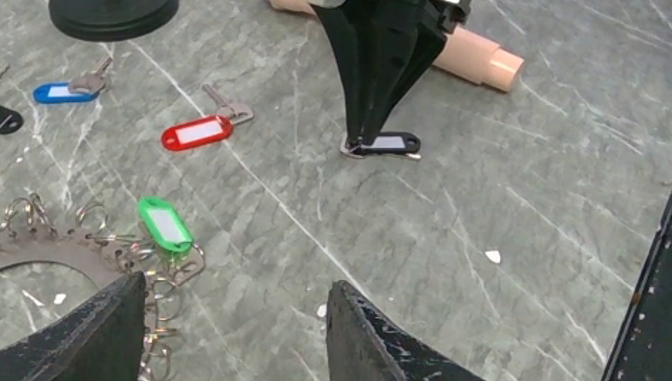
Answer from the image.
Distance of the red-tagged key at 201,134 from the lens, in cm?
41.4 centimetres or so.
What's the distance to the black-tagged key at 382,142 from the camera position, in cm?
Close to 41.7 centimetres.
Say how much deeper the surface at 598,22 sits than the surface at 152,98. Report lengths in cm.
11.2 centimetres, approximately.
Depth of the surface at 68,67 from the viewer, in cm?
I'd say 46.0 centimetres.
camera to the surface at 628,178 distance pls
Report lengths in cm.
Close to 41.8 centimetres.
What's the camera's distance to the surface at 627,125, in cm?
Approximately 45.7 centimetres.
